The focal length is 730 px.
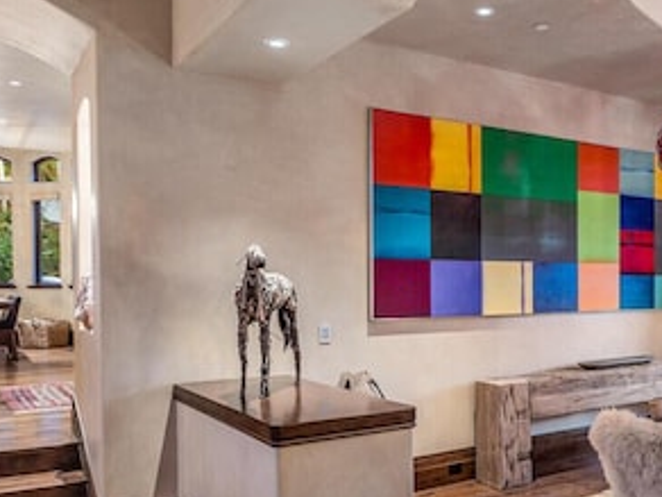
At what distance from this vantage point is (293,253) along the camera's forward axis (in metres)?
4.68

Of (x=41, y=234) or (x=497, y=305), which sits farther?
(x=41, y=234)

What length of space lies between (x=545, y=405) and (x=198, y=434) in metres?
2.49

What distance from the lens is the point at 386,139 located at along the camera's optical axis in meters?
5.05

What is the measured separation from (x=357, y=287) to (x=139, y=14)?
6.60 ft

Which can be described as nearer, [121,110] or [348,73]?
[121,110]

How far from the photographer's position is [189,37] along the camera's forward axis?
13.3 feet

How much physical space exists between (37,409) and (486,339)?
11.4ft

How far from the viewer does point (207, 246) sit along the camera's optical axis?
4.38m

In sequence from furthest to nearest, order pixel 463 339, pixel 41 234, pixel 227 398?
pixel 41 234 > pixel 463 339 > pixel 227 398

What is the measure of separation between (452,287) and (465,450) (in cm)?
120

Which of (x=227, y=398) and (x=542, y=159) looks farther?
(x=542, y=159)

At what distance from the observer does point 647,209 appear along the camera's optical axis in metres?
6.12

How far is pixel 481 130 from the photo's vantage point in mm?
5405

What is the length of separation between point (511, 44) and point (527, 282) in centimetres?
177

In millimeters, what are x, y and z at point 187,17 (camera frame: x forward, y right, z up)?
(4085, -702, 1186)

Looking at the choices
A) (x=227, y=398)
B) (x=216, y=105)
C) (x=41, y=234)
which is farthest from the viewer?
(x=41, y=234)

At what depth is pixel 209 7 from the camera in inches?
147

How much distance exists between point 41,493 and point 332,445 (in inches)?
80.3

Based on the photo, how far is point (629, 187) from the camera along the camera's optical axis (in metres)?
6.03

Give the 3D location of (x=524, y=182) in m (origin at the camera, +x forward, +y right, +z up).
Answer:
(5.53, 1.52, 0.51)

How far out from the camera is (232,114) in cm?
449

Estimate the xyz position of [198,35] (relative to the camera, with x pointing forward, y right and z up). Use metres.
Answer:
(3.91, -0.62, 1.05)
